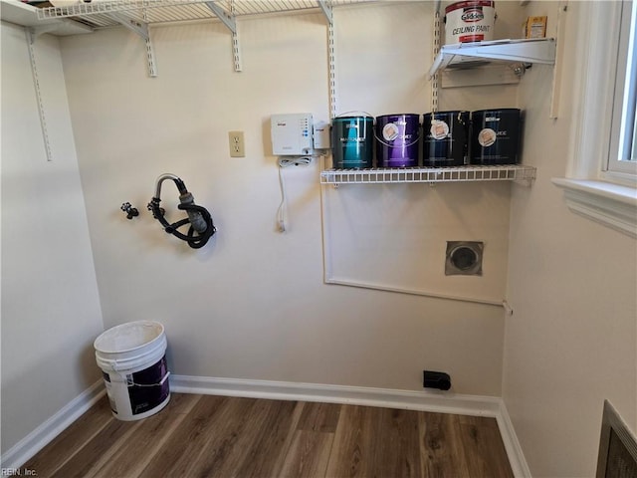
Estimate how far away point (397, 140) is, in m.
1.645
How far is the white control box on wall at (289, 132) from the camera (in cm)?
179.4
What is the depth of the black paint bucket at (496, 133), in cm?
155.4
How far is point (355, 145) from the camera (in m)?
1.679
